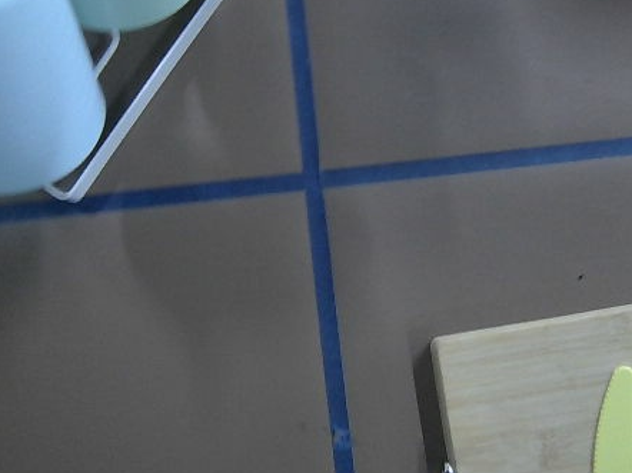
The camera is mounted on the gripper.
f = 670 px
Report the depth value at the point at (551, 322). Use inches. Approximately 13.1 in.
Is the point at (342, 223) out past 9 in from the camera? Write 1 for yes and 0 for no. 1
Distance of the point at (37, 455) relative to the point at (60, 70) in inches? About 8.1 in.
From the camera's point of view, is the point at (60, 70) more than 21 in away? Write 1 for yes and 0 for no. 0
